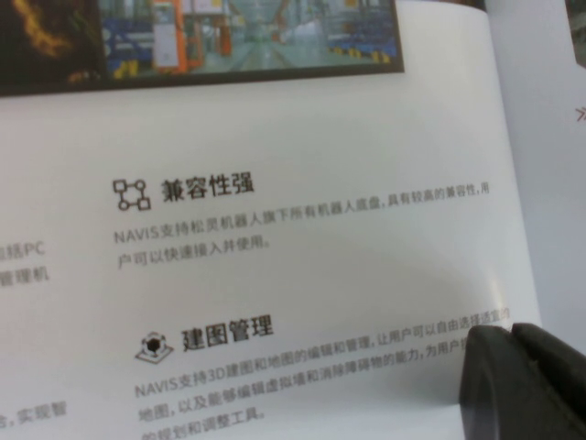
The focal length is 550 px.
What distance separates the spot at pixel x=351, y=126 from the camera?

114 millimetres, roughly.

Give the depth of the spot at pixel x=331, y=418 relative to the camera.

About 109 millimetres from the camera.

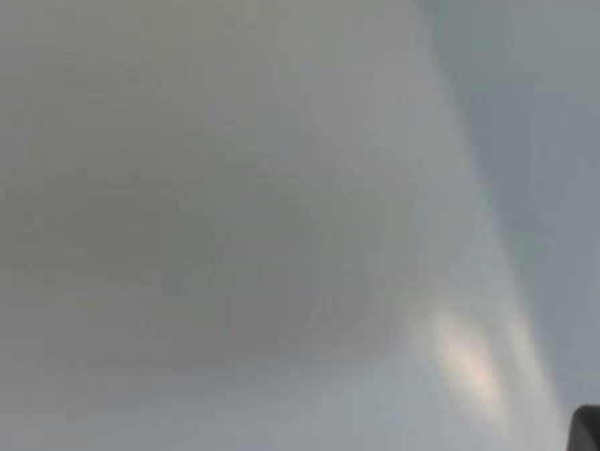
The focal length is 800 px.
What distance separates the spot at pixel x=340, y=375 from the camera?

185 millimetres, roughly.

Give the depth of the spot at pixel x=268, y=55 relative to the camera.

About 182 millimetres from the camera.

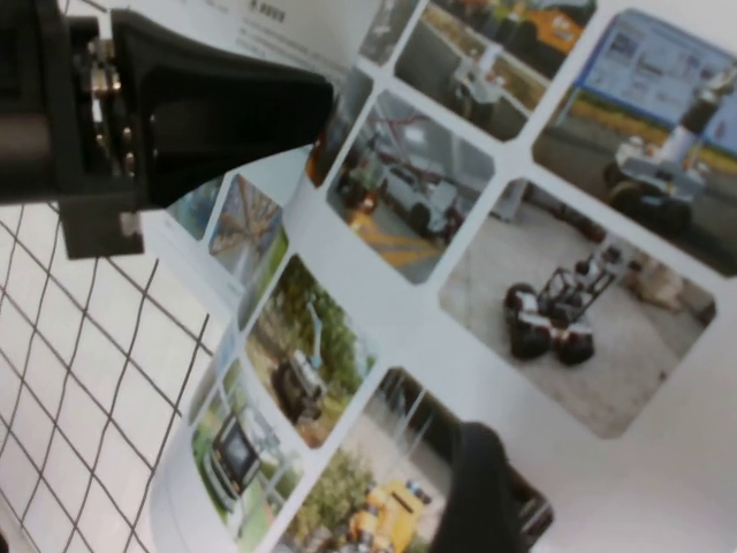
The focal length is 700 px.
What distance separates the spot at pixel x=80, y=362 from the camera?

417 millimetres, roughly.

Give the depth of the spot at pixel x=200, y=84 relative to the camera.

About 221 millimetres from the camera.

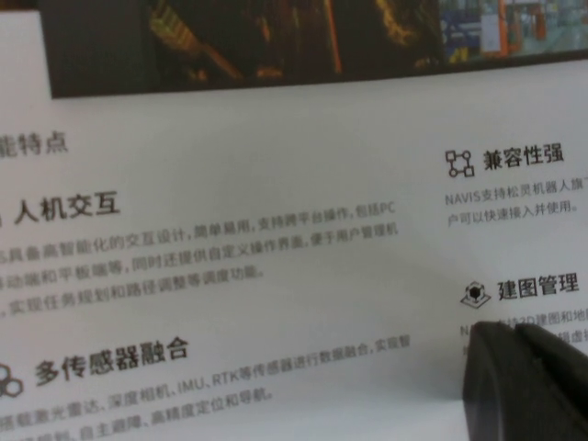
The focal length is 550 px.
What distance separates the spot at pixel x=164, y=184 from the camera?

108 millimetres, roughly.

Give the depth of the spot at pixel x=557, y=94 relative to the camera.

About 122 millimetres from the camera.

